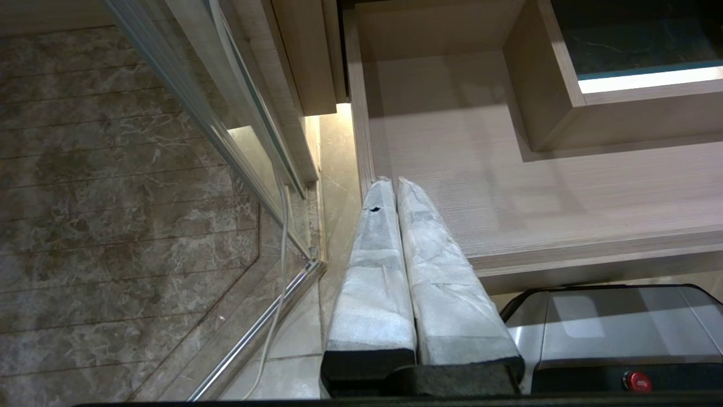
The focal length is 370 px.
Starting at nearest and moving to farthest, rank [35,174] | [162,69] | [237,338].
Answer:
[162,69], [237,338], [35,174]

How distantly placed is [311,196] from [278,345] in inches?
11.51

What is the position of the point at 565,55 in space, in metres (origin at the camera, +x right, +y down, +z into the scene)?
(0.254, -0.189, 0.444)

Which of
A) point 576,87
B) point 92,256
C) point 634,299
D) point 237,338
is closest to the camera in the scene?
point 576,87

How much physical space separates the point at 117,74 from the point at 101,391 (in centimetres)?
70.5

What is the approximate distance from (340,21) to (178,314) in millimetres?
576

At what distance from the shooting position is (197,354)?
2.140ft

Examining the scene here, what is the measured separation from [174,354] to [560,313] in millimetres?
634

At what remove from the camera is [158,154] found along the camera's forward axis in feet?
2.653

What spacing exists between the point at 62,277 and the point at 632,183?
39.60 inches

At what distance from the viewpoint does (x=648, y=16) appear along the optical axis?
0.485m

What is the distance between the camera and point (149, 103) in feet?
2.803

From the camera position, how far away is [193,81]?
0.819 ft

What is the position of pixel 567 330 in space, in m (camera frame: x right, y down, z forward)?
(0.272, 0.158, 0.471)

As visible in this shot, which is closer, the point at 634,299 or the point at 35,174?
the point at 634,299

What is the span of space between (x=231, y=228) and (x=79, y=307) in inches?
12.26

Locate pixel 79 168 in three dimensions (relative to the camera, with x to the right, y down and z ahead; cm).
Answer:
(-61.2, -9.1, 80.1)

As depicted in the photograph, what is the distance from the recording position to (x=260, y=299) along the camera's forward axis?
0.686m

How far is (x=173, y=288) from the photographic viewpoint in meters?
0.695

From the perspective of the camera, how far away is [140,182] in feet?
2.575

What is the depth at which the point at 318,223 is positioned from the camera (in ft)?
2.428

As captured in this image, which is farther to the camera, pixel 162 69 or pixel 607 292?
pixel 607 292
